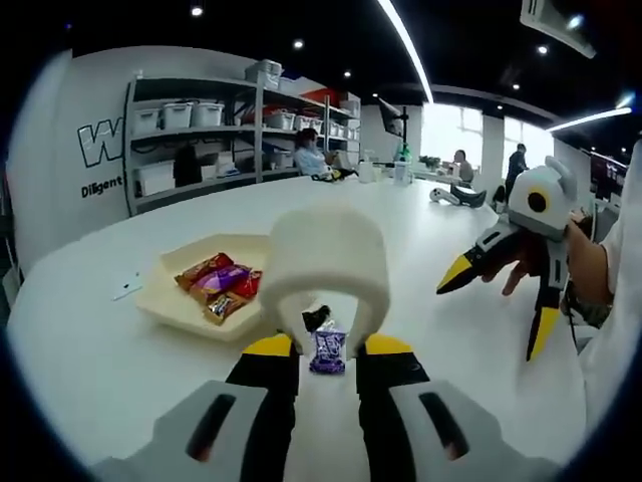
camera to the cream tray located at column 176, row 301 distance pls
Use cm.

About 19.2 cm.

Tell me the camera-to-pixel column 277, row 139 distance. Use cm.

About 310.7 cm.

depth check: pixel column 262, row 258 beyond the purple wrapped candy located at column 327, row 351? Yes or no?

Yes.

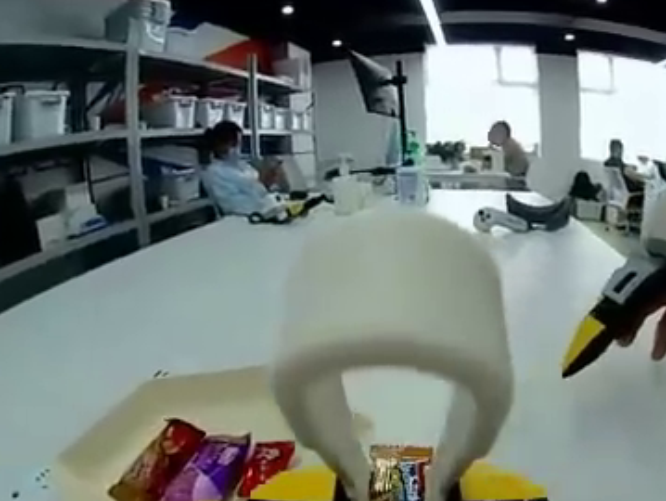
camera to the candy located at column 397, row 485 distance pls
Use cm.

About 12.3 cm.

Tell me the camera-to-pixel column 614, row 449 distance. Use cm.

About 18.9 cm.

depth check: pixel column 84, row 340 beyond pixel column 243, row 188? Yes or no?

No.

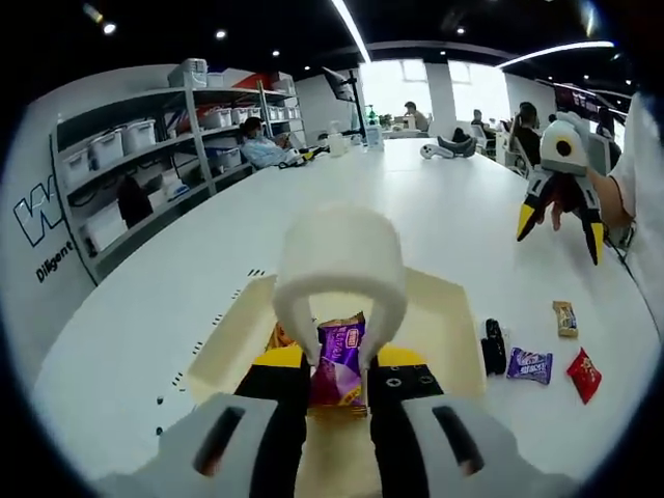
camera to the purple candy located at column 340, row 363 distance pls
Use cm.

About 11.8 cm.

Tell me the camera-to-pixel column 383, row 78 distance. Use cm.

About 408.4 cm.

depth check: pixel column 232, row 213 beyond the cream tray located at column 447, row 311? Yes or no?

Yes.

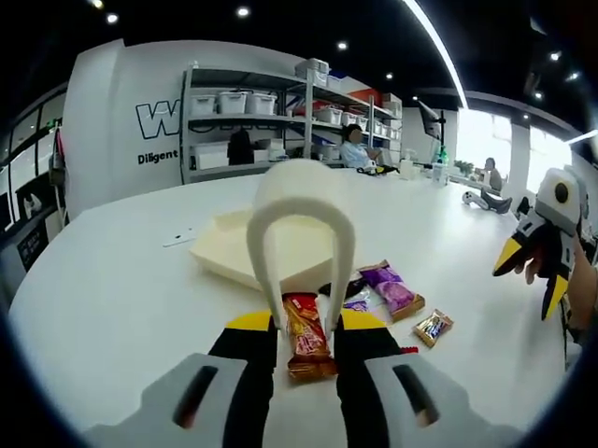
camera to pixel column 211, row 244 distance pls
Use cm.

About 24.1 cm.

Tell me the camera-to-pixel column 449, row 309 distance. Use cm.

About 15.4 cm.

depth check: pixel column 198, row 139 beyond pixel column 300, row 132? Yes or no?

No.

